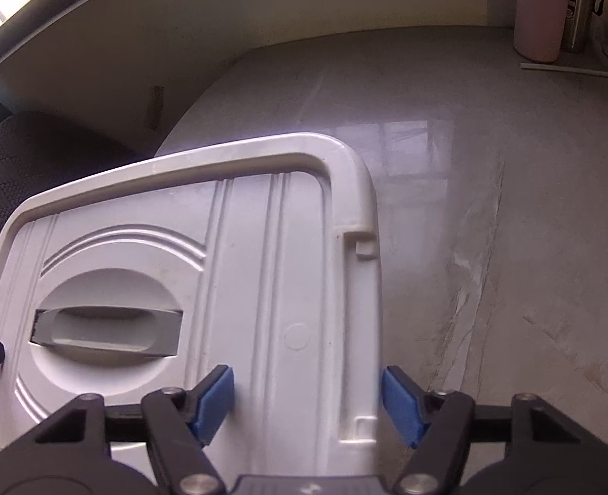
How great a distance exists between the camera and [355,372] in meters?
0.145

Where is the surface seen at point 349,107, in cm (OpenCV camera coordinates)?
(5.9, -18.9, 48.1)

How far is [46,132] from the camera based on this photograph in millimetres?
689

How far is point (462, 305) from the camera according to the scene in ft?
1.045

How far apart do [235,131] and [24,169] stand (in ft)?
1.690

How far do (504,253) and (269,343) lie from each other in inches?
10.74

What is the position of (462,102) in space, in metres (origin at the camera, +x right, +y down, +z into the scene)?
(0.205, -0.197, 0.441)

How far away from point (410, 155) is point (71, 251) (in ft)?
1.175

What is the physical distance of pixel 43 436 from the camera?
0.062 metres

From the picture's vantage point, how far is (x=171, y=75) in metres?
0.679

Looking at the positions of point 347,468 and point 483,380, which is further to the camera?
point 483,380

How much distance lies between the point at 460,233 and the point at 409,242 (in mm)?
54

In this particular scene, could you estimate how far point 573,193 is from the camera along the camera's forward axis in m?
0.340

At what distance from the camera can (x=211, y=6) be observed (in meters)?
0.548

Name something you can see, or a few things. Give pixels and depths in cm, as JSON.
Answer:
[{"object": "grey recessed handle", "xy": [111, 332], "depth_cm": 18.4}, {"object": "grey marbled table", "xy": [518, 198], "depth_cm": 35.5}, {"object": "pink bottle", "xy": [541, 5], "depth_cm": 37.0}]

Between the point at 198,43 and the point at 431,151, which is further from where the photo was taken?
the point at 198,43

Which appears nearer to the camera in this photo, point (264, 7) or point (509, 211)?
point (509, 211)

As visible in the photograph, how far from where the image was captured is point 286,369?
15.4 cm
